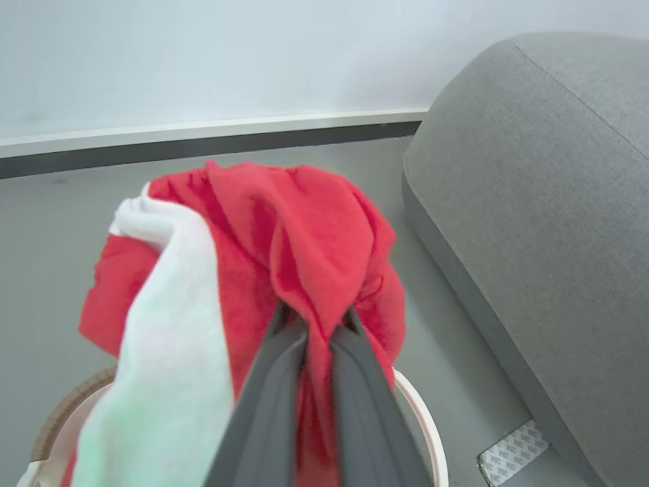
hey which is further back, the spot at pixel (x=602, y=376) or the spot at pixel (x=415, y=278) the spot at pixel (x=415, y=278)
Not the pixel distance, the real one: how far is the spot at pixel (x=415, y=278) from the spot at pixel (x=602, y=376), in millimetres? 286 millimetres
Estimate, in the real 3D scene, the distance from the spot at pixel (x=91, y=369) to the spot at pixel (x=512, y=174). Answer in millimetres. 548 millimetres
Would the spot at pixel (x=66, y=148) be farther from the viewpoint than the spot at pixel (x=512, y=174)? yes
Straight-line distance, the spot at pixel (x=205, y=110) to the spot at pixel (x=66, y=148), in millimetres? 228 millimetres
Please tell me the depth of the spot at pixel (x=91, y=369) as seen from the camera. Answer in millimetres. 375 millimetres
